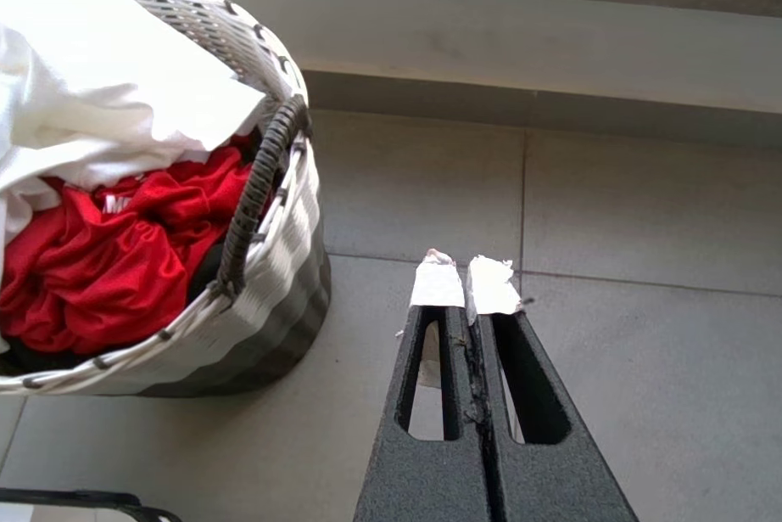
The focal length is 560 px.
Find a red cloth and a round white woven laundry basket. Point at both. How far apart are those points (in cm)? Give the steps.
Red cloth: pixel (97, 272), depth ≈ 35.2 cm
Round white woven laundry basket: pixel (219, 339), depth ≈ 42.2 cm
Difference across the image ≈ 7.2 cm
Depth difference = 42.2 - 35.2 = 7.0 cm
Straight-line distance = sqrt(difference across the image^2 + depth difference^2) = sqrt(7.2^2 + 7.0^2) = 10.0 cm
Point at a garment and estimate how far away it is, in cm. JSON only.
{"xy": [53, 85], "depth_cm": 33.1}
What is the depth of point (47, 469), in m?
0.648
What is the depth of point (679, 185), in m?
0.782
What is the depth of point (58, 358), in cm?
37.5
